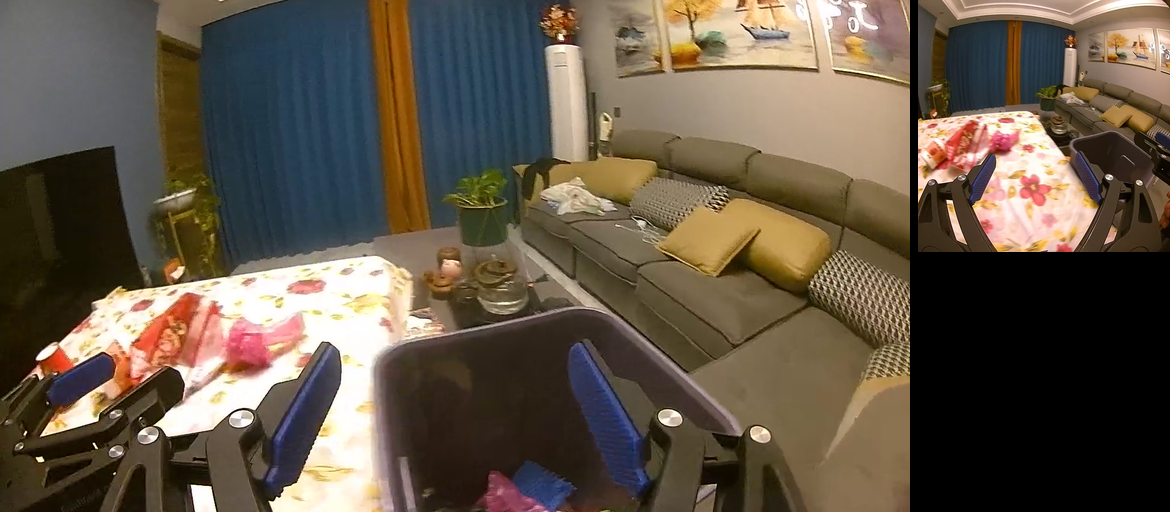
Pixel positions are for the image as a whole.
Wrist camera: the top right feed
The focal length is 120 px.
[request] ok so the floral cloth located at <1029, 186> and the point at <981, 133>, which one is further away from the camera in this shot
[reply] The point at <981, 133>.
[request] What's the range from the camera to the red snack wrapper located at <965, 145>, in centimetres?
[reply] 26.0 centimetres.
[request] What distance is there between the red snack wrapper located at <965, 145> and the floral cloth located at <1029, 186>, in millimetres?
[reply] 195 millimetres.
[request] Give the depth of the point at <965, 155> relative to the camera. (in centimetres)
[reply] 24.6 centimetres.
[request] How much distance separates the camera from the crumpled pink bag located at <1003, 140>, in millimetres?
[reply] 310 millimetres.
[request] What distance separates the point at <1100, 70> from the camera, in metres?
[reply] 2.335 metres.
